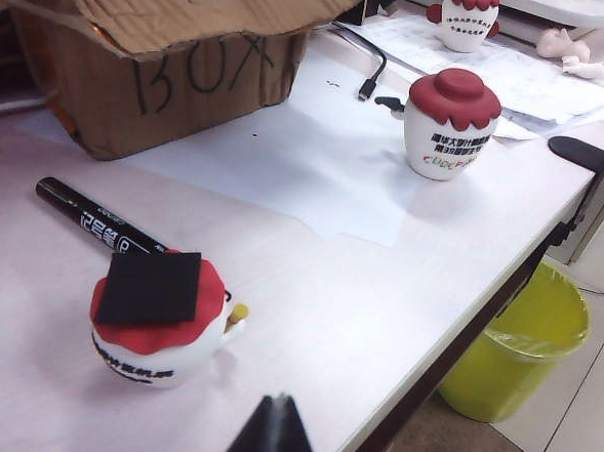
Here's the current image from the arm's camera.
Describe the move, relative to the hand, that would put the fingertips at the torn brown cardboard box near [122, 88]. In centimetres, please. Leave out the unit. Count right and down and forward as positive.
[-12.3, -1.1, 23.9]

What's the fingertip-to-target distance if the target is the black marker? In centimetres, please. Leave out the unit.
19.4

